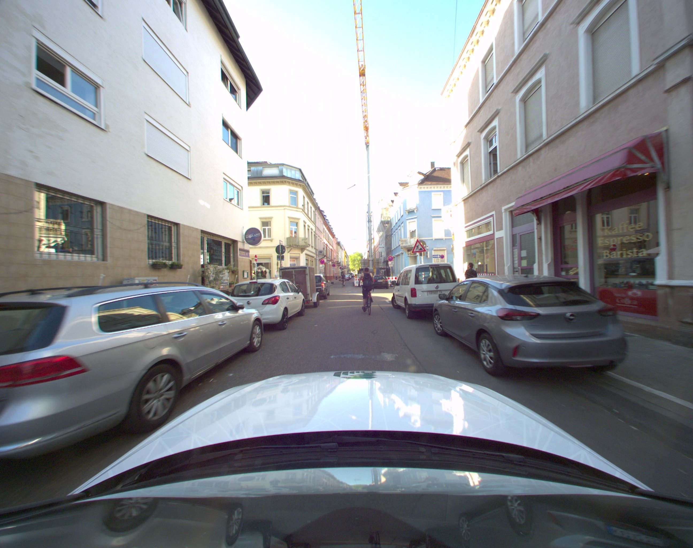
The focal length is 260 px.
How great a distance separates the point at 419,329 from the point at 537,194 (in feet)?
15.8

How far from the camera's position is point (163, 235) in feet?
29.7

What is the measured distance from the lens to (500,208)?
33.5 ft

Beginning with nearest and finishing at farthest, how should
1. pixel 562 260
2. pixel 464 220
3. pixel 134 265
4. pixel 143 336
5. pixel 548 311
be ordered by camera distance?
1. pixel 143 336
2. pixel 548 311
3. pixel 134 265
4. pixel 562 260
5. pixel 464 220

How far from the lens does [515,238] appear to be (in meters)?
9.71

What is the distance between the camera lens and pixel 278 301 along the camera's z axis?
23.8ft

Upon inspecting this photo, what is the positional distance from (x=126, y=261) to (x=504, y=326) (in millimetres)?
8890

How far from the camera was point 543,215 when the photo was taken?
310 inches

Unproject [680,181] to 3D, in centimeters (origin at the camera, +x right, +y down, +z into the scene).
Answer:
(572, -156, 450)

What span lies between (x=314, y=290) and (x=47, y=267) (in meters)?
9.09

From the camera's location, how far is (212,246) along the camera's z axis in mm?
11534

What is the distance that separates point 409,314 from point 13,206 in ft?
30.9

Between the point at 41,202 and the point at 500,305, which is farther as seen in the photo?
the point at 41,202

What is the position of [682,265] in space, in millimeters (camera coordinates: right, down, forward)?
(5768, -115, 4513)

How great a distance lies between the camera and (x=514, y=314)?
3.48 metres

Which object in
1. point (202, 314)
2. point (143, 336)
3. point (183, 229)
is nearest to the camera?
point (143, 336)

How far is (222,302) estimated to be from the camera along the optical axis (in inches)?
181

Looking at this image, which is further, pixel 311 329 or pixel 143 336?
pixel 311 329

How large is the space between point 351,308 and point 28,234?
9.12m

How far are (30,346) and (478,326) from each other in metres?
4.91

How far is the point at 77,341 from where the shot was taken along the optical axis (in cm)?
208

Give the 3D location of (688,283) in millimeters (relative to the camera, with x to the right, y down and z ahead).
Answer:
(5722, 188, 4398)

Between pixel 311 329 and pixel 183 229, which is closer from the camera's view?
pixel 311 329
